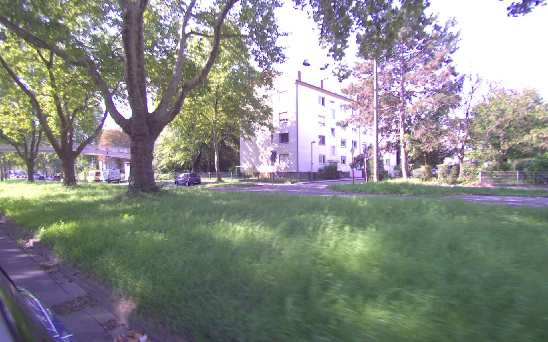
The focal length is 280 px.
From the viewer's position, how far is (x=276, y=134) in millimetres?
38887

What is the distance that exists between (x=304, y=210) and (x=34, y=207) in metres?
10.2

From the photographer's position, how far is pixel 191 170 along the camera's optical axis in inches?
2184

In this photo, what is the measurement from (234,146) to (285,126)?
23.5m

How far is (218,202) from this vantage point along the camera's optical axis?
8706mm

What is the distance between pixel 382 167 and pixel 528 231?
24.5 meters

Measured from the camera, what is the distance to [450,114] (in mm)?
25047

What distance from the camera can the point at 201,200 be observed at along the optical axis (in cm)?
947

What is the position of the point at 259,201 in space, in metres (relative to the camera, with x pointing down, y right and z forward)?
(0.94, -0.31, 8.63)

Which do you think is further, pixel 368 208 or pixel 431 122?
pixel 431 122

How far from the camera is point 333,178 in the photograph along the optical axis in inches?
1486

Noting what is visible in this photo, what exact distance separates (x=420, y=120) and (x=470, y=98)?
147 inches

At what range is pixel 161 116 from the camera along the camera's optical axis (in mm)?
11131

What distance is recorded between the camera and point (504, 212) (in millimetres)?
5809

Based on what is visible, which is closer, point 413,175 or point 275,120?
point 413,175

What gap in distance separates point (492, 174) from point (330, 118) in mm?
25257

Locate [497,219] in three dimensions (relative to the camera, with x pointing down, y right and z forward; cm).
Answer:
(86, 402, 504)

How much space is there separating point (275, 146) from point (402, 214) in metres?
33.3

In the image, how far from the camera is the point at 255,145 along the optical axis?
4185cm

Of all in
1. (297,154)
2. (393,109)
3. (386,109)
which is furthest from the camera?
(297,154)

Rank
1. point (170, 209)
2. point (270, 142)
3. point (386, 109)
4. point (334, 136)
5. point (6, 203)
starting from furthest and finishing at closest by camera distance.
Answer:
point (334, 136), point (270, 142), point (386, 109), point (6, 203), point (170, 209)

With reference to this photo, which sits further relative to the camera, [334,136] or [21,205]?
[334,136]

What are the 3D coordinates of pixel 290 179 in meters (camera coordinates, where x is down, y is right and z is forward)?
(1.15, 2.75, 37.49)
